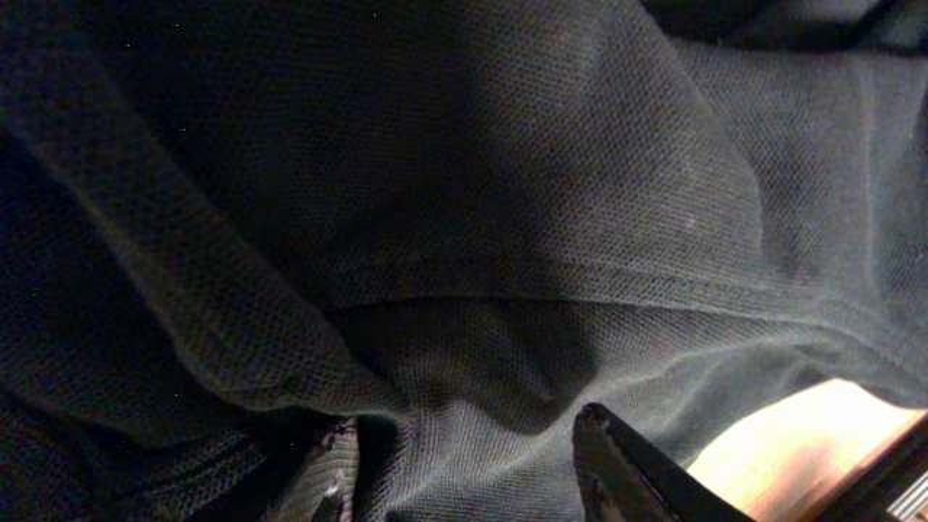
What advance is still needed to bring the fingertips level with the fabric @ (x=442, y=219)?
The remaining forward travel before the fingers are even with the fabric @ (x=442, y=219) is 18 mm.

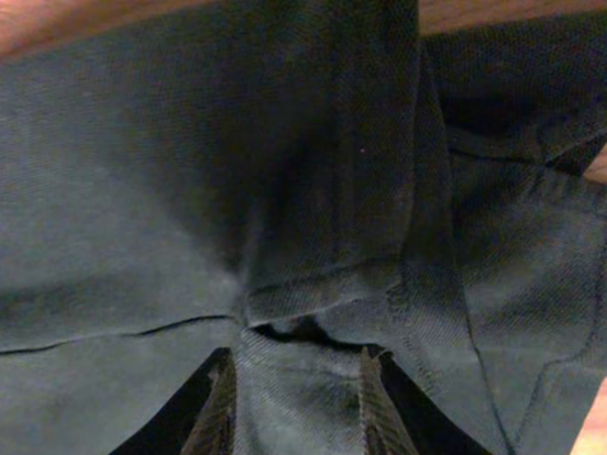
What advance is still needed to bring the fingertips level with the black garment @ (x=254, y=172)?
The remaining forward travel before the fingers are even with the black garment @ (x=254, y=172) is 52 mm.

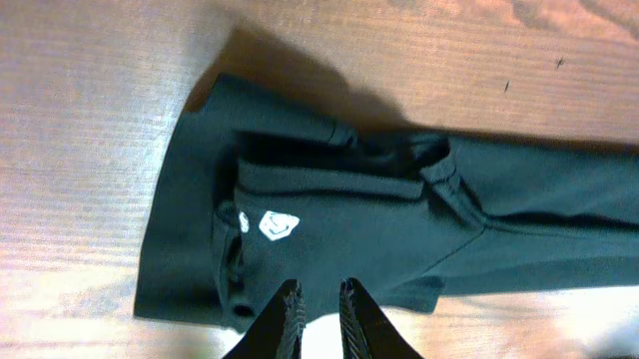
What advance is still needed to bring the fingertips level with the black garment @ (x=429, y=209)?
The remaining forward travel before the fingers are even with the black garment @ (x=429, y=209) is 114 mm.

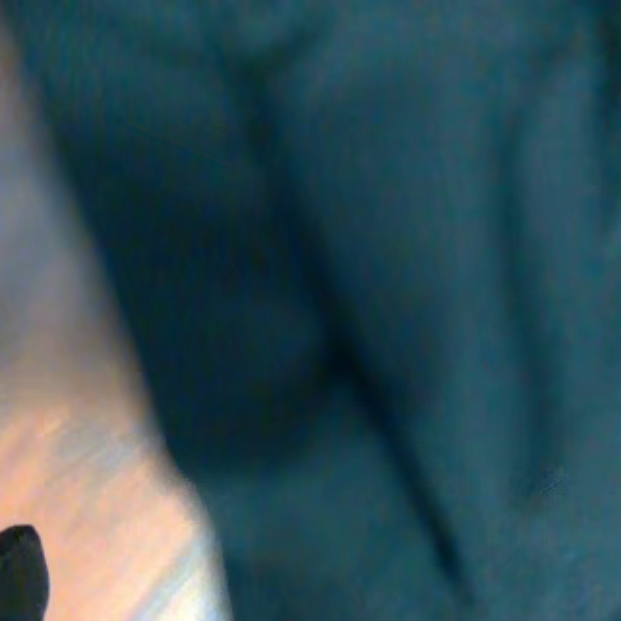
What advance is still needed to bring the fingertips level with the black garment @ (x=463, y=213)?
The remaining forward travel before the fingers are even with the black garment @ (x=463, y=213) is 108 mm.

